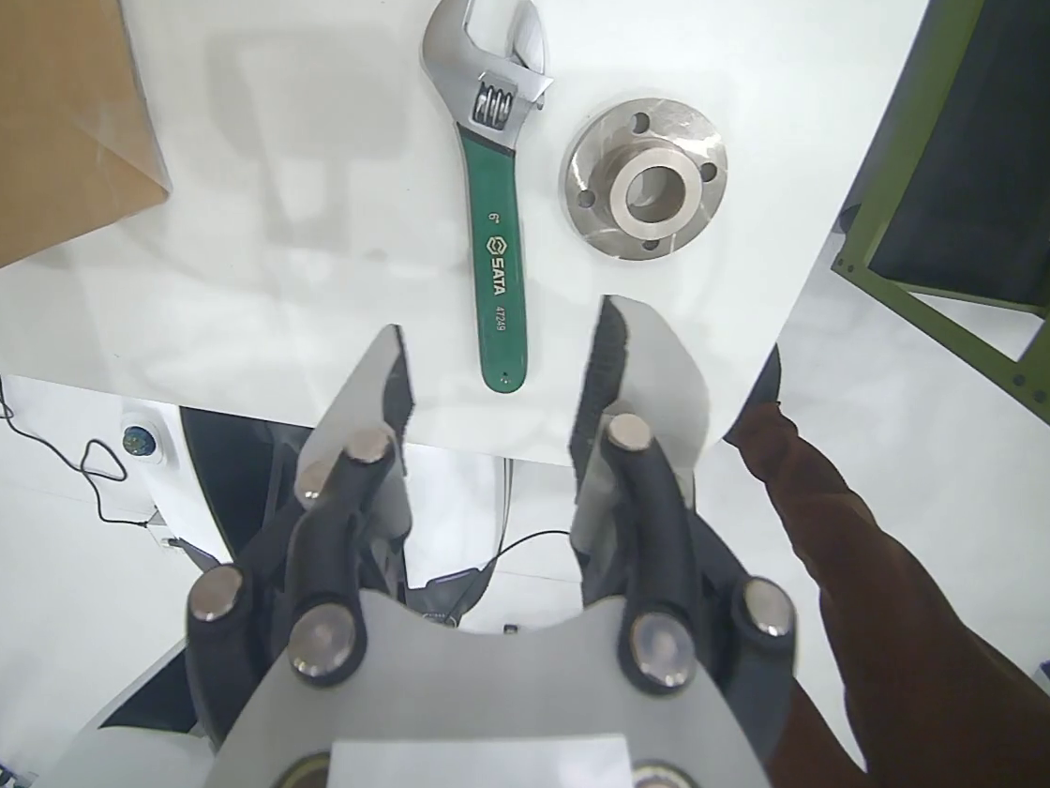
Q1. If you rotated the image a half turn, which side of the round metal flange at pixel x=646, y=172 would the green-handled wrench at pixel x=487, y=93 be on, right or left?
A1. right

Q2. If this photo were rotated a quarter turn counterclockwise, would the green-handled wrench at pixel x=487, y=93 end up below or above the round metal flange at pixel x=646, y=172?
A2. below

